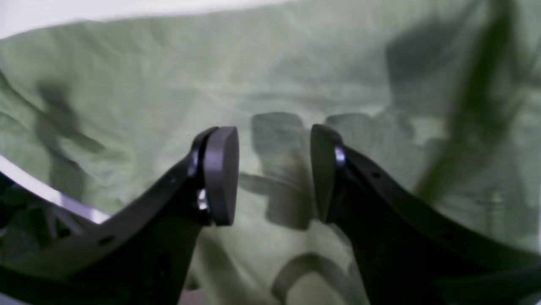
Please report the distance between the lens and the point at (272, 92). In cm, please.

17.5cm.

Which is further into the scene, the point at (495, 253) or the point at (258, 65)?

The point at (258, 65).

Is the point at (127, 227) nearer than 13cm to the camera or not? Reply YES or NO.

YES.

